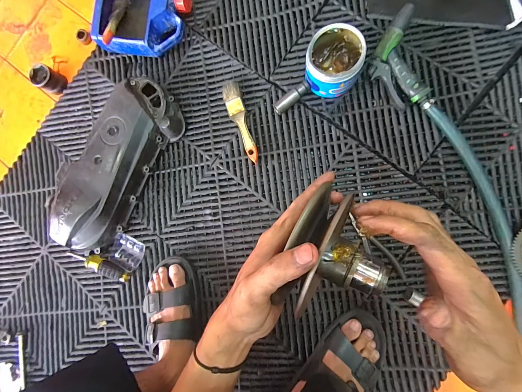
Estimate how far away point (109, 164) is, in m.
0.50
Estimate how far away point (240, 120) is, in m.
0.53
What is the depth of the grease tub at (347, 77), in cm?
48.4
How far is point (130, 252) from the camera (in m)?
0.55
